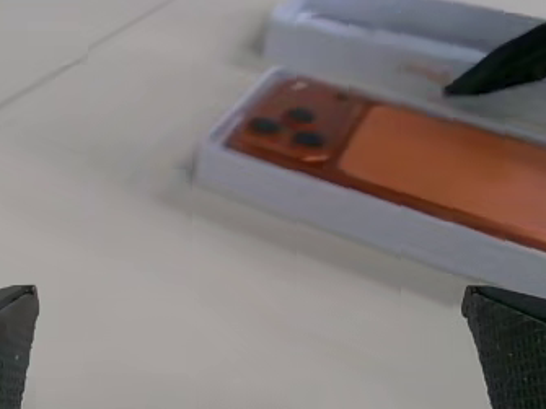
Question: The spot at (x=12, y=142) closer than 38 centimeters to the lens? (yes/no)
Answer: yes

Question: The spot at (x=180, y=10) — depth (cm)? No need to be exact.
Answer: 42 centimeters

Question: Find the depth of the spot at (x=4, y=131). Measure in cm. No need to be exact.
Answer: 27 centimeters

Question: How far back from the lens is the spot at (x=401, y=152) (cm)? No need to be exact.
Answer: 27 centimeters

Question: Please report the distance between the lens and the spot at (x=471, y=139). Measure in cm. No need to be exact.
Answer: 29 centimeters

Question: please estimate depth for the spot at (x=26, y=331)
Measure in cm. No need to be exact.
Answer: 9 centimeters

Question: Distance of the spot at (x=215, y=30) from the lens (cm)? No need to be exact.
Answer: 40 centimeters

